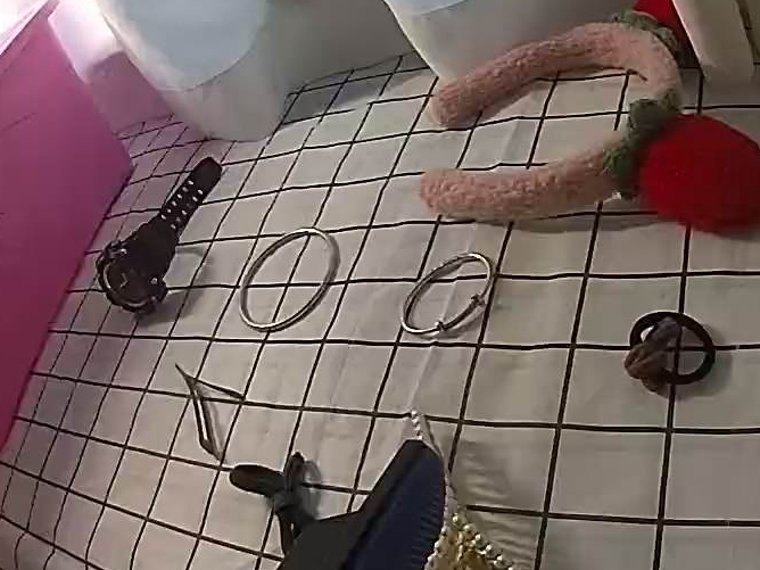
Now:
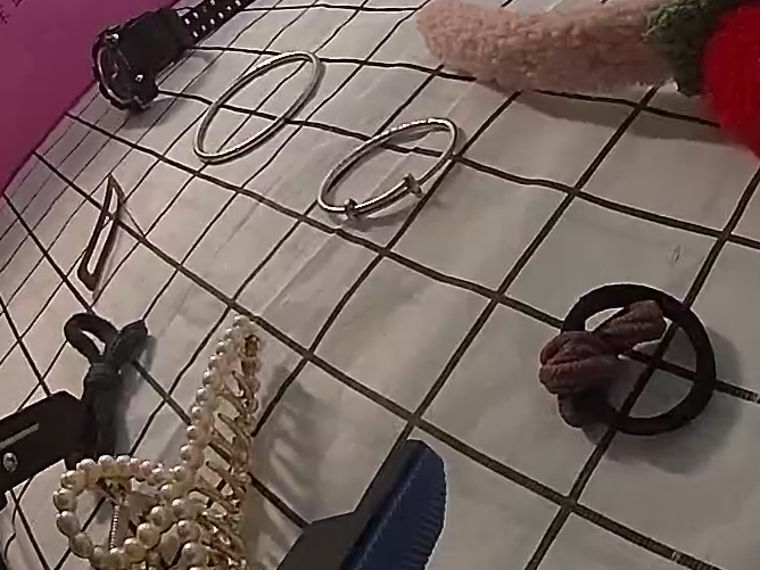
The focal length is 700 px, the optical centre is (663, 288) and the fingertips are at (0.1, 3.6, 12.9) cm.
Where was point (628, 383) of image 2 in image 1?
[670, 362]
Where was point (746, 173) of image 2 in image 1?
[680, 236]
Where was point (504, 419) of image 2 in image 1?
[612, 405]
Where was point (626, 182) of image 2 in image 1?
[614, 260]
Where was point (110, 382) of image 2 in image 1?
[293, 503]
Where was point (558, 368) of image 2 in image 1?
[639, 365]
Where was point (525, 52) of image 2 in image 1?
[524, 199]
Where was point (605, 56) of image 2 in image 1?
[577, 190]
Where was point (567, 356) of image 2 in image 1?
[641, 358]
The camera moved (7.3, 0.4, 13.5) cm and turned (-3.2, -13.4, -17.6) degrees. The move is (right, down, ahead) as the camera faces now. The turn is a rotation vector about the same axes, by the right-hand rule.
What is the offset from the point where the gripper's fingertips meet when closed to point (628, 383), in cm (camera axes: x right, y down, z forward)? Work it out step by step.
Same point in image 1: (670, 362)
Lens distortion: small
Corrected for the turn = (670, 362) rotated by (3.2, 13.4, 17.6) degrees = (817, 349)
Disparity in x = 817 - 628 = 189 px
Pixels from centre = 817 - 663 = 154 px
Depth = (focal length * move right - pixels from centre * move ahead) / disparity = (700 * 7.3 - 154 * 13.5) / 189 = (5110 - 2079) / 189 = 3031 / 189 = 16.0 cm
Right of the camera = (x - centre x) * depth / focal length = (628 - 663) * 16.0 / 700 = -0.8 cm
Down from the camera = (y - centre y) * depth / focal length = (383 - 288) * 16.0 / 700 = 2.2 cm
Offset = (right, down, depth) - fingertips = (-0.8, 2.2, 16.0) - (0.1, 3.6, 12.9) = (-0.9, -1.4, 3.1) cm
Is that point where the fingertips would close? no
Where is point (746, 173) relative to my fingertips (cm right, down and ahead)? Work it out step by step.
Same point in image 1: (680, 236)
Lens distortion: small
Corrected for the turn = (680, 236) rotated by (3.2, 13.4, 17.6) degrees = (868, 228)
Disparity in x = 868 - 746 = 122 px
Pixels from centre = 868 - 663 = 205 px
Depth = (focal length * move right - pixels from centre * move ahead) / disparity = (700 * 7.3 - 205 * 13.5) / 122 = (5110 - 2767.5) / 122 = 2342.5 / 122 = 19.2 cm
Right of the camera = (x - centre x) * depth / focal length = (746 - 663) * 19.2 / 700 = 2.3 cm
Down from the camera = (y - centre y) * depth / focal length = (173 - 288) * 19.2 / 700 = -3.2 cm
Offset = (right, down, depth) - fingertips = (2.3, -3.2, 19.2) - (0.1, 3.6, 12.9) = (2.2, -6.8, 6.3) cm
Is that point where the fingertips would close? no
